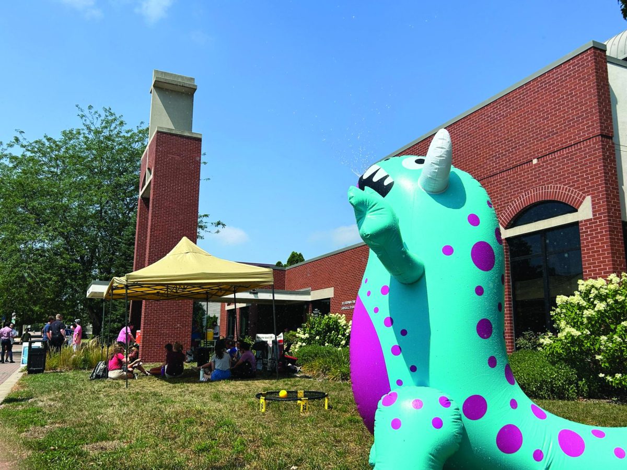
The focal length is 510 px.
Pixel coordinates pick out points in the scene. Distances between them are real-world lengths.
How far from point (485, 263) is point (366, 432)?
3.70 metres

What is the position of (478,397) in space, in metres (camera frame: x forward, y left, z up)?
(3.24, -1.04, -1.03)

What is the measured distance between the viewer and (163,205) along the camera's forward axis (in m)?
19.5

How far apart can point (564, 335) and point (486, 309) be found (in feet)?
20.5

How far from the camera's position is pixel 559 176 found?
36.5 feet

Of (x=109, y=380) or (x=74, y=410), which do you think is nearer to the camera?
(x=74, y=410)

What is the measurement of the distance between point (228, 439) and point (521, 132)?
9.93 meters

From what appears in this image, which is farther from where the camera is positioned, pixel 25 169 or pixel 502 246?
pixel 25 169

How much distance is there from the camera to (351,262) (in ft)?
69.2

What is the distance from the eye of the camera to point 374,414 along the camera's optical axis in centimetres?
358

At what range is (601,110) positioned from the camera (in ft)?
34.5

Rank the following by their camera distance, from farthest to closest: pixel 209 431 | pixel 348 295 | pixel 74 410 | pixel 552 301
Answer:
pixel 348 295 → pixel 552 301 → pixel 74 410 → pixel 209 431

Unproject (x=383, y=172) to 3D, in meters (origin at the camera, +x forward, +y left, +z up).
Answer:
(4.06, -0.56, 0.50)

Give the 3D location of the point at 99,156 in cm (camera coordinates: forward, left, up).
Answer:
(3278, 1371, 504)

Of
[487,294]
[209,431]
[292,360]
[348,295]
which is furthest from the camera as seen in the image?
[348,295]

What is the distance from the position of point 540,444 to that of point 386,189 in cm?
201

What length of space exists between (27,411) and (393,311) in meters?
7.27

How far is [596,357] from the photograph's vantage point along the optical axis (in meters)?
8.31

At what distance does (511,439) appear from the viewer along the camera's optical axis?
3.20 m

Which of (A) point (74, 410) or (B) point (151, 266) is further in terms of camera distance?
(B) point (151, 266)

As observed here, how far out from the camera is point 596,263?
10070mm

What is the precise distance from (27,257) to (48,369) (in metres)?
15.2

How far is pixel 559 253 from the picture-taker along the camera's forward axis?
1121cm
